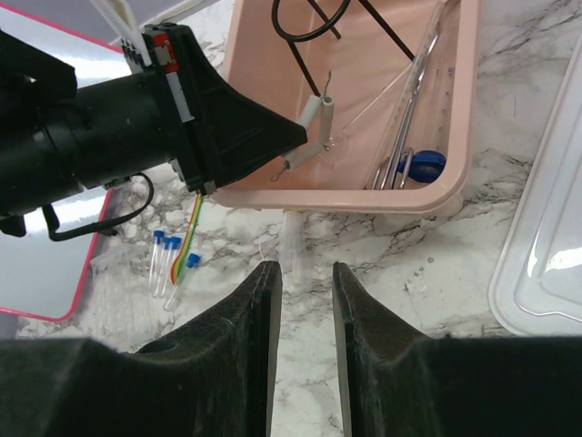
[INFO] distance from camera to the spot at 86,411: 3.5 centimeters
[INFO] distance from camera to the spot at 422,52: 38.6 centimeters
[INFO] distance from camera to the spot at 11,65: 19.2 centimeters
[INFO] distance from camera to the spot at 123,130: 22.9 centimeters
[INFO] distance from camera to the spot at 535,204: 31.8 centimeters
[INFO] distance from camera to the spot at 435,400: 3.0 centimeters
